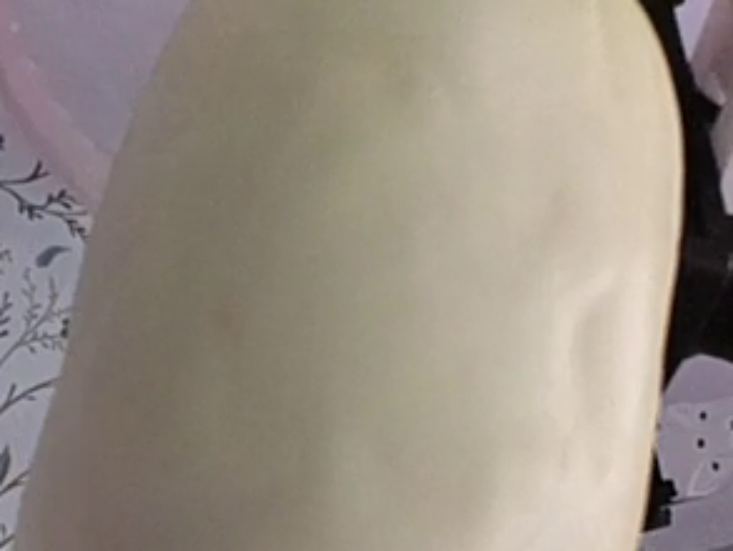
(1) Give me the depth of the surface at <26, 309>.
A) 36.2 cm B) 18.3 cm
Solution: A
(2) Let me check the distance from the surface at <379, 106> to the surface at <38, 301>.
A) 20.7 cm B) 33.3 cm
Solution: B
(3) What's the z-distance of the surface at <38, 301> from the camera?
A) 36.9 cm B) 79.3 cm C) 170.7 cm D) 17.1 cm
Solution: A
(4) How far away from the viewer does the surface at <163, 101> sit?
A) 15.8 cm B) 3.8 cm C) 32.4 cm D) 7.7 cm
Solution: D
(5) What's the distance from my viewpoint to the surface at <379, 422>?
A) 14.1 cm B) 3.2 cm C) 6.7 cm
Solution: C
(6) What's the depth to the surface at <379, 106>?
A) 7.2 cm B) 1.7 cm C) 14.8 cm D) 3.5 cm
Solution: A
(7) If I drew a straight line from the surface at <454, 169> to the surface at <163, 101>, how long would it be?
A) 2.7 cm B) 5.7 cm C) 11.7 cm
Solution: A
